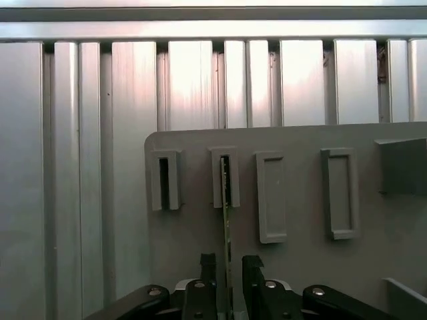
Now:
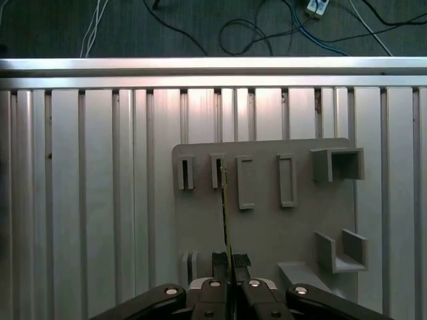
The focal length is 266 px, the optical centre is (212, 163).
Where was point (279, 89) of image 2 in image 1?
[319, 42]
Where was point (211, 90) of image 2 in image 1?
[208, 43]
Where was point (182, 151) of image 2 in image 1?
[161, 143]
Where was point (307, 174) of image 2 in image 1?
[372, 181]
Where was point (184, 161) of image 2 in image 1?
[163, 160]
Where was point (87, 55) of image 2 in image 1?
hidden
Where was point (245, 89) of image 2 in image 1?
[264, 42]
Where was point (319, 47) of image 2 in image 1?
hidden
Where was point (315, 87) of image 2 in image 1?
[377, 39]
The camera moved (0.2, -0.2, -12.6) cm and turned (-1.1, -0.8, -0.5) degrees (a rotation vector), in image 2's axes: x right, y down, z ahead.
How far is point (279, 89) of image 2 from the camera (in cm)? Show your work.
Same point in image 1: (319, 42)
Lens distortion: small
Without the rotation = (319, 42) rotated by (1.1, 0.8, 0.5) degrees = (325, 36)
Parallax in y = 36 - 89 = -53 px
Pixels from centre = 36 - 163 = -127 px
Depth = (focal length * move down - pixels from centre * move ahead) / parallax = (266 * (-0.2) - (-127) * (-12.6)) / (-53) = (-53.2 - 1600.2) / (-53) = -1653.4 / (-53) = 31.2 cm
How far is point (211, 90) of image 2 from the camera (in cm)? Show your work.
Same point in image 1: (208, 43)
Lens distortion: small
Without the rotation = (208, 43) rotated by (1.1, 0.8, 0.5) degrees = (213, 37)
Parallax in y = 37 - 90 = -53 px
Pixels from centre = 37 - 163 = -126 px
Depth = (focal length * move down - pixels from centre * move ahead) / parallax = (266 * (-0.2) - (-126) * (-12.6)) / (-53) = (-53.2 - 1587.6) / (-53) = -1640.8 / (-53) = 31.0 cm
